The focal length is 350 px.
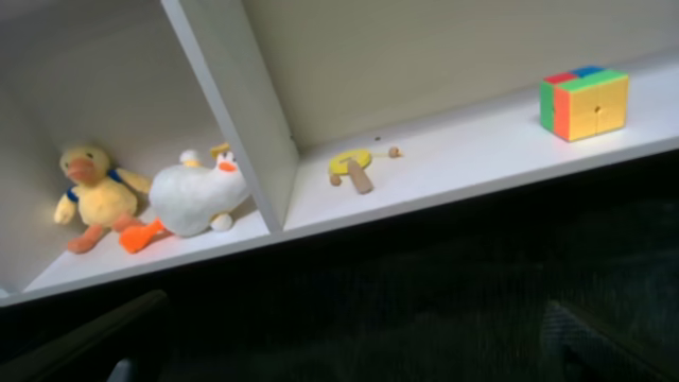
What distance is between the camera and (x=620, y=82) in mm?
298

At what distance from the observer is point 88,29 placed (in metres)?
0.395

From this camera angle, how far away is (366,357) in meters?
0.298

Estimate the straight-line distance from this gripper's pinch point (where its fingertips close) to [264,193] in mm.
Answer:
229

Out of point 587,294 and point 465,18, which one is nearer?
point 587,294

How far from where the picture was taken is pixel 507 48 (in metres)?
0.445

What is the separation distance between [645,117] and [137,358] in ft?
1.425

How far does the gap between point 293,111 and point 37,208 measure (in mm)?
339

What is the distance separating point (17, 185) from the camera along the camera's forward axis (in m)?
0.409

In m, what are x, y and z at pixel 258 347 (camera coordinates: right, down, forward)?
(-0.078, 0.150, 0.339)

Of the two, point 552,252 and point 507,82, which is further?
point 507,82

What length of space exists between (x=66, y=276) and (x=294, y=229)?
273 millimetres

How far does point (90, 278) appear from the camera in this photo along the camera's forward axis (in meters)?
0.371

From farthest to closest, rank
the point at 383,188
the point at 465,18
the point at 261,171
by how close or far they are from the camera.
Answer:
1. the point at 465,18
2. the point at 383,188
3. the point at 261,171

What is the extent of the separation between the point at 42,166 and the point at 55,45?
0.503 feet

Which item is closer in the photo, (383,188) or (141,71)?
(383,188)

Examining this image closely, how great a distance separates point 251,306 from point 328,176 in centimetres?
17.1

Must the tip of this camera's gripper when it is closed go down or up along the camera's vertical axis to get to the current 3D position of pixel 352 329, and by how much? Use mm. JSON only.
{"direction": "down", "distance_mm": 97}

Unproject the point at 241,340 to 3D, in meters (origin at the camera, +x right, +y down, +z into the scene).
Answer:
(-0.098, 0.149, 0.353)

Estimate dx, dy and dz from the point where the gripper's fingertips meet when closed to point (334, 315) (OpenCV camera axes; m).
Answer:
(-0.003, 0.090, 0.246)

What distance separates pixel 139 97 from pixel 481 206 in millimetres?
446

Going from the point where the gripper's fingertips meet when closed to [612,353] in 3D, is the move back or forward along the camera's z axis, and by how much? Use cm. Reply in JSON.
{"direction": "back", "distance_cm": 3.1}

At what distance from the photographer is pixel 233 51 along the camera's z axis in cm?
33.2

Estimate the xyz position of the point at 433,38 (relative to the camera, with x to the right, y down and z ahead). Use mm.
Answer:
(121, -197, 438)

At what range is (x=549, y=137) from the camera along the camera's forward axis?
345 millimetres

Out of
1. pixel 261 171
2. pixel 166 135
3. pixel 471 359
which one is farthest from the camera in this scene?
pixel 166 135

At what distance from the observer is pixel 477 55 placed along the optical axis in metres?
0.450
